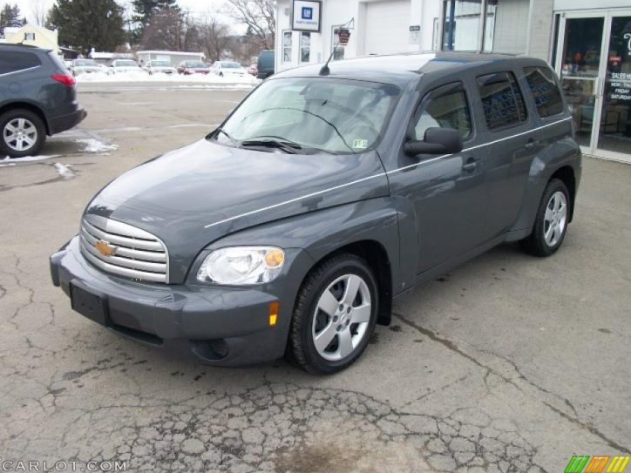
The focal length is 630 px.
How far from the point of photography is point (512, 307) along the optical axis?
4.68m

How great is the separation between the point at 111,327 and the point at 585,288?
368 centimetres

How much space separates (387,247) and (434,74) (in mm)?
1408

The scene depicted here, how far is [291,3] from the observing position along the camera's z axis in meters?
22.1

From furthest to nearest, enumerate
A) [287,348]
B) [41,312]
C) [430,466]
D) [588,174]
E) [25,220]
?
[588,174] → [25,220] → [41,312] → [287,348] → [430,466]

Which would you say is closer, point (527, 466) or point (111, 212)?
point (527, 466)

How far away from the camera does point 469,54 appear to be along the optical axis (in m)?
5.26

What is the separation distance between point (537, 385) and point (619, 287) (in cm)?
194

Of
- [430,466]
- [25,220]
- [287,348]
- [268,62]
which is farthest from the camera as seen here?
[268,62]

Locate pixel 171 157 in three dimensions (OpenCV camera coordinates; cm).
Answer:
(-101, -56, 439)

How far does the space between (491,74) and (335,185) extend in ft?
6.65

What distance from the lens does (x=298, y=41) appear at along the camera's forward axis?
2493cm

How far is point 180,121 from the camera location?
15.5m

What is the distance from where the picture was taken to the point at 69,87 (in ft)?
34.5

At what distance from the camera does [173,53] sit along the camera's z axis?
61.5 m

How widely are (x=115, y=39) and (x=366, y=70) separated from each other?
74.6 metres

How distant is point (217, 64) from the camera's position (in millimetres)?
44311

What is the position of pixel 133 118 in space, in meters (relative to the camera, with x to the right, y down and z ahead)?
(-4.68, -3.05, 16.11)

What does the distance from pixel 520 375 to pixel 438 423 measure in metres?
0.77

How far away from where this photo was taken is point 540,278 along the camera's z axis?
5.28 metres

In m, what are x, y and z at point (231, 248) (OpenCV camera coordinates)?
(-0.43, 0.06, 3.23)

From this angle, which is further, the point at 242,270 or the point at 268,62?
the point at 268,62

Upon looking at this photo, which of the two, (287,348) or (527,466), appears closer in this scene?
(527,466)
